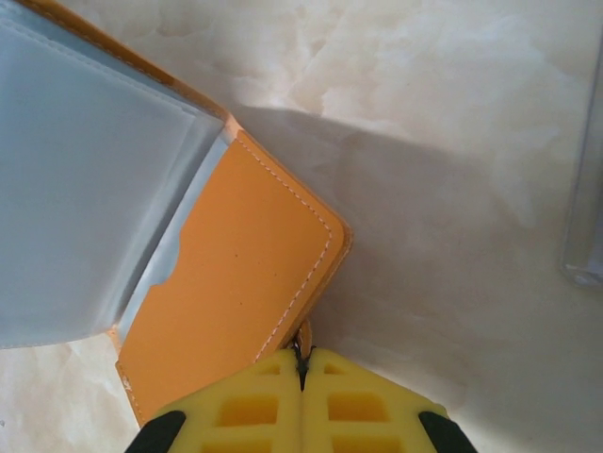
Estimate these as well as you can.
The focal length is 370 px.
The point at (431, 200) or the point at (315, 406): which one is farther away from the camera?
the point at (431, 200)

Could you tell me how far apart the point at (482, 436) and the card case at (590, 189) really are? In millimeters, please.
around 70 millimeters

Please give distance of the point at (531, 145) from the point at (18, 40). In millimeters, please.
around 125 millimeters

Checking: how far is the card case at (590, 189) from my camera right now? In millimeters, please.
around 89 millimeters

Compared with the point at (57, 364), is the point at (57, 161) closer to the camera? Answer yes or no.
yes

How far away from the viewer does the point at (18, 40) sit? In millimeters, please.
around 81 millimeters

